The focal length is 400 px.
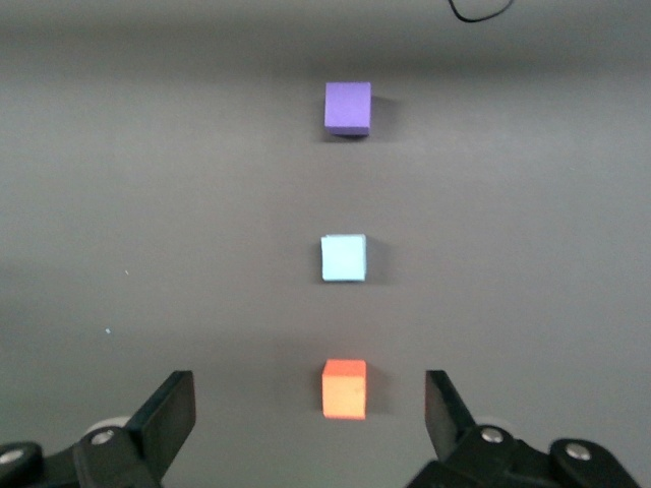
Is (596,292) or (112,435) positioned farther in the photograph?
(596,292)

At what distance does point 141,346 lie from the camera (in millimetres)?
671

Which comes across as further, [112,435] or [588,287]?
[588,287]

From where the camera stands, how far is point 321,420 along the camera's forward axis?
642 millimetres

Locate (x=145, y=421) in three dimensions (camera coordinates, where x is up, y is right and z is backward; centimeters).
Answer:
(-5.2, -5.4, -11.6)

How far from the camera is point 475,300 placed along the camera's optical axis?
0.60 metres

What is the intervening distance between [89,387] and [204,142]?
0.48m

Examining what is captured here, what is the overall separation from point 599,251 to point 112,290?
773 millimetres

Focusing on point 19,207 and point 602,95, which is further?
point 19,207

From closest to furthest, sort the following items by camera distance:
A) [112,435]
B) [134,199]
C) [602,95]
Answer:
[112,435]
[602,95]
[134,199]

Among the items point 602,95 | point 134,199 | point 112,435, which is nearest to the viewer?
point 112,435

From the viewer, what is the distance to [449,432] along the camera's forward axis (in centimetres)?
11.7

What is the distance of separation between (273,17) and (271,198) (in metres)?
0.28

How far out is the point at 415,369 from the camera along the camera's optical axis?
61.6cm

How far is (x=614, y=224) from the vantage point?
1.841ft

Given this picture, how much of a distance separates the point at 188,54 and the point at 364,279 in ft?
1.47

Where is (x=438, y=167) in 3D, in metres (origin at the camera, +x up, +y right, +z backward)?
(0.117, 0.165, -0.586)

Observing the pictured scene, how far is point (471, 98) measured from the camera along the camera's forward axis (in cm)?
57.1

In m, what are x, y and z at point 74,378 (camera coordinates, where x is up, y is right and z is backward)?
(-0.237, -0.450, -0.692)

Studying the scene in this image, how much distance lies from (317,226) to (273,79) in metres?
0.24

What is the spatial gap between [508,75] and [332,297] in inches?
16.45

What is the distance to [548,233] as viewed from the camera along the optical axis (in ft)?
1.88

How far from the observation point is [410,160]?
1.937 feet
